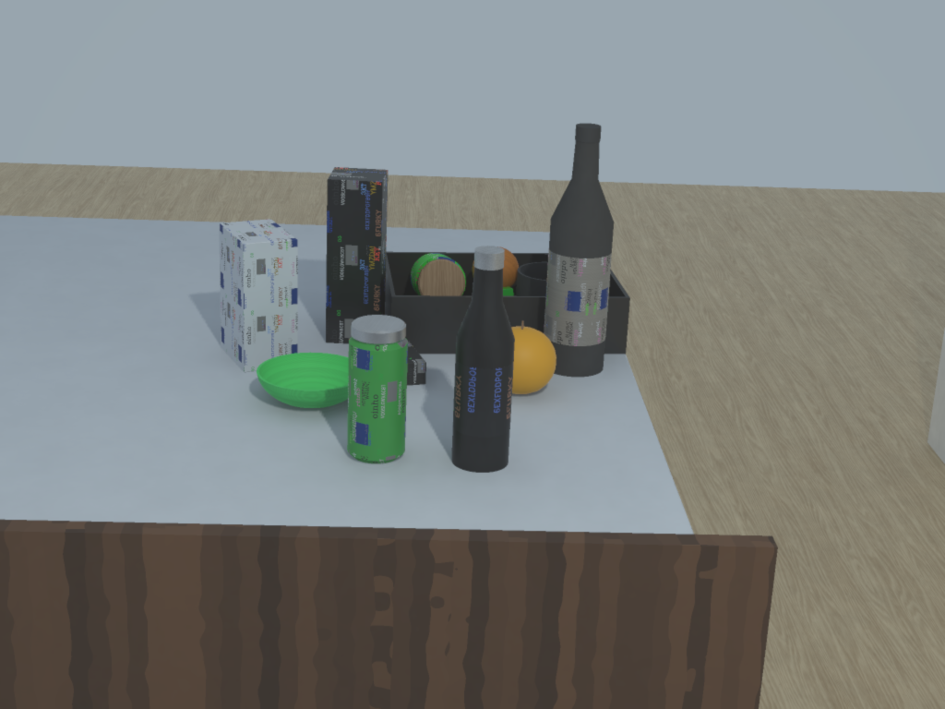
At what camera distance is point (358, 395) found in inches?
62.47

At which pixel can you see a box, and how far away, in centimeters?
(257, 292), 182.4 centimeters

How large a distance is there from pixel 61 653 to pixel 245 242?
27.38 inches

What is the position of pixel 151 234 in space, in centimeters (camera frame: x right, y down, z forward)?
(-49.9, -18.7, 240.7)

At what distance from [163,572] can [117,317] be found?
34.98 inches

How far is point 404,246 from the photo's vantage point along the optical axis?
2.40 metres

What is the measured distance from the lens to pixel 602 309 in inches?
73.50

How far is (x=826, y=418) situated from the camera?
397.6 cm

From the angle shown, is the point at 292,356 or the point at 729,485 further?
the point at 729,485

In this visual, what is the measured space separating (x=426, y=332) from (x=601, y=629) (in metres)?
0.76

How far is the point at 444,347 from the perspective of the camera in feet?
6.36

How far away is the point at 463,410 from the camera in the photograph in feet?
5.21

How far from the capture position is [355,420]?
159.8 centimetres

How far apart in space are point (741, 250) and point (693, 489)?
2103 millimetres

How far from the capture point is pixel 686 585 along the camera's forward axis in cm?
121.2

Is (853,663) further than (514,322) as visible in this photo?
Yes

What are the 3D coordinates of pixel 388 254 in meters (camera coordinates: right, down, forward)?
(-0.114, -0.135, 2.092)

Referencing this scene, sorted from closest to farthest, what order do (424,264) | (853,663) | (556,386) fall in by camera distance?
(556,386) → (424,264) → (853,663)
